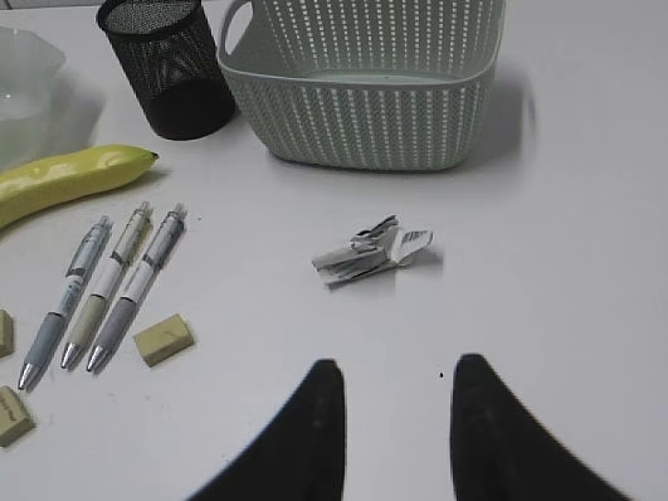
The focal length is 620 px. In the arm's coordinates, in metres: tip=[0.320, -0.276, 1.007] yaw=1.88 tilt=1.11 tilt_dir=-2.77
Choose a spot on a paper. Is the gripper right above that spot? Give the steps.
Paper: pixel (370, 249)
Going straight down, the gripper lands: below the image
Error right in the image ≈ -0.038 m
Error up in the image ≈ 0.214 m
Image right, in the arm's axes = (cos(yaw), sin(yaw)) = (cos(1.88), sin(1.88)) = (-0.304, 0.953)
Image up, in the arm's axes = (-sin(yaw), cos(yaw)) = (-0.953, -0.304)
Move = error right × image right + error up × image up = -0.038 × (-0.304, 0.953) + 0.214 × (-0.953, -0.304) = (-0.192, -0.101) m
New position = tip + move = (0.320, -0.276) + (-0.192, -0.101) = (0.128, -0.377) m
Length of the move = √((-0.192)² + (-0.101)²) = 0.217 m
Lined up (within 0.02 m)? 0.217 ≥ 0.02, so no
